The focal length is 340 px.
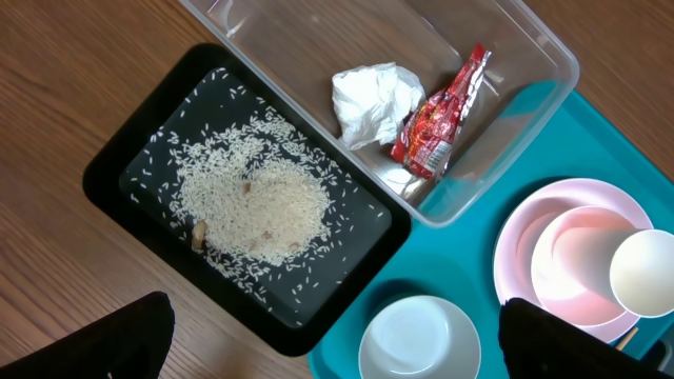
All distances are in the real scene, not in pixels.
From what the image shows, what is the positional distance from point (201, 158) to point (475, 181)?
26.6 centimetres

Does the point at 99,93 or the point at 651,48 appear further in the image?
the point at 651,48

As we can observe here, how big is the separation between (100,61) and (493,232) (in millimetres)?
450

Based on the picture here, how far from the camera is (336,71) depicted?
0.357 m

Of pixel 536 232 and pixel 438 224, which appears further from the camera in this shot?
pixel 536 232

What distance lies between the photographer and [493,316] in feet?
1.241

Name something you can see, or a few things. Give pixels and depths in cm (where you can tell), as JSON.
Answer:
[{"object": "black tray", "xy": [117, 170], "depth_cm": 34.3}, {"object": "bowl", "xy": [555, 276], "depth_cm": 36.2}, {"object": "clear tub", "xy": [548, 57]}, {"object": "red wrapper", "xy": [442, 117], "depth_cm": 31.6}, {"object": "white tissue", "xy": [374, 100], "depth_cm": 31.2}]

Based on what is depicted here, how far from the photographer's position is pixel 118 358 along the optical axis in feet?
0.239

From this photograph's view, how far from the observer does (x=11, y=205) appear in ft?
1.139

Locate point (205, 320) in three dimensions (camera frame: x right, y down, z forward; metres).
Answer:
(-0.142, 0.139, 0.362)

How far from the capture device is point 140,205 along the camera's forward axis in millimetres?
351

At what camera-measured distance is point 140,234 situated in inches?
13.23

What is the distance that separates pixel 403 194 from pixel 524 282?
0.158 m

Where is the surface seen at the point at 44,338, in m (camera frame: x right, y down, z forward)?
(-0.309, 0.155, 0.355)

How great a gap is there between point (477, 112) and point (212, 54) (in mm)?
281

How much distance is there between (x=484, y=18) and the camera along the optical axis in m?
0.297

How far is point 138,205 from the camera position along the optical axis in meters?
0.351

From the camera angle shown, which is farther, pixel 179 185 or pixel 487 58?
pixel 179 185
